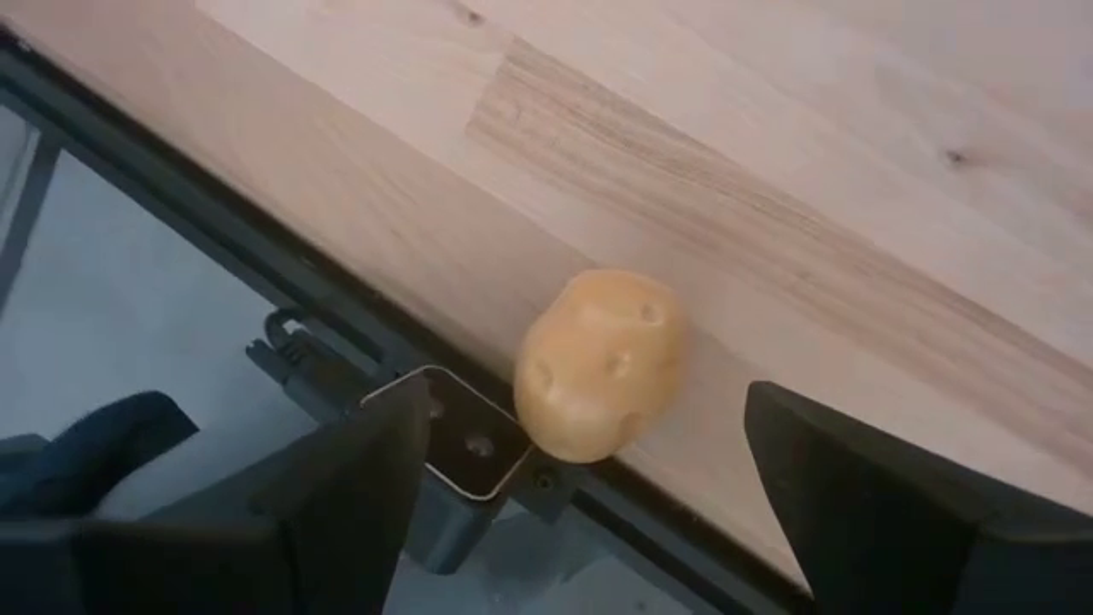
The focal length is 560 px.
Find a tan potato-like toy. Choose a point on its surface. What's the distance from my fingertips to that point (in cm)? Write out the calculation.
Where the fingertips would meet: pixel (598, 400), depth ≈ 10.9 cm
Tan potato-like toy: pixel (602, 361), depth ≈ 14.6 cm
Forward = object depth − fingertip depth = 14.6 − 10.9 = 3.7 cm
Right of the fingertips ≈ 0.5 cm
Down from the fingertips ≈ -0.4 cm
Total distance = √(forward² + right² + down²) = √(3.7² + 0.5² + (-0.4)²) = 3.8 cm
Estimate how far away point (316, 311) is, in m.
0.20
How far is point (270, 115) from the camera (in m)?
0.21
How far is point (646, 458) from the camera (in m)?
0.18
